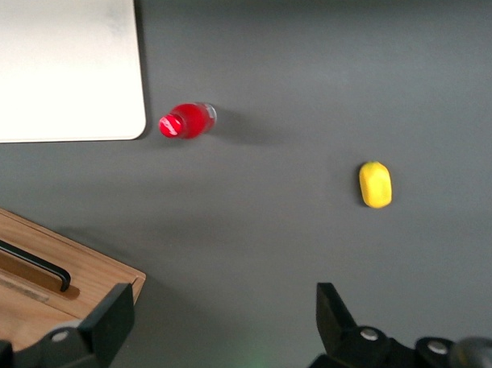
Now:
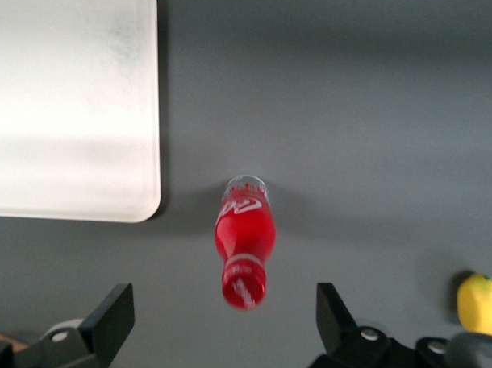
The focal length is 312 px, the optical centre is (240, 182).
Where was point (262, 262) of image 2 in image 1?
[183, 118]
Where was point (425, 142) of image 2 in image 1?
[318, 69]
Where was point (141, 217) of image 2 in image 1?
[133, 136]
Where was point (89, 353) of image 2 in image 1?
on the gripper
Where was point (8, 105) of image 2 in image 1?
[48, 67]
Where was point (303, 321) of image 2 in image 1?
[252, 209]
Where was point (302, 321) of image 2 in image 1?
[251, 209]
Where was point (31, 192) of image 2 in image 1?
[64, 124]
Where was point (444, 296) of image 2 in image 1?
[352, 184]
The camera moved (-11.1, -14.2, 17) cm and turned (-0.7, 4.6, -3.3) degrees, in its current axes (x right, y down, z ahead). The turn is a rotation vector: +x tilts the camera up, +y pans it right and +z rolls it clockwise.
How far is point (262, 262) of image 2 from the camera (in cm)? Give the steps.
Same point in image 1: (183, 118)
Lens distortion: small
Corrected for the turn = (183, 118) rotated by (0.7, -4.6, 3.3) degrees = (160, 109)
Shift in y = 109 − 262 = -153 px
Pixels from centre = 109 − 182 = -73 px
Depth = (focal length × move down − pixels from centre × move ahead) ÷ shift = (312 × (-14.2) − (-73) × 17) ÷ (-153) = (-4430.4 − (-1241)) ÷ (-153) = -3189.4 ÷ (-153) = 20.8 cm
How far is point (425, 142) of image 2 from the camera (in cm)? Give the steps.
Same point in image 1: (318, 69)
Lens distortion: small
Corrected for the turn = (318, 69) rotated by (0.7, -4.6, 3.3) degrees = (298, 71)
Shift in x = 298 − 425 = -127 px
Pixels from centre = 298 − 240 = 58 px
Depth = (focal length × move right − pixels from centre × move ahead) ÷ shift = (312 × (-11.1) − 58 × 17) ÷ (-127) = (-3463.2 − 986) ÷ (-127) = -4449.2 ÷ (-127) = 35.0 cm
